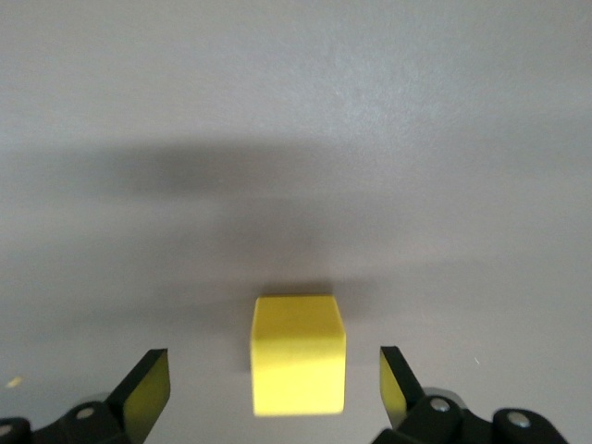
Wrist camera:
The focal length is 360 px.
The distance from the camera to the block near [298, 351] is 0.182 m.
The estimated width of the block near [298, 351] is 0.049 m.
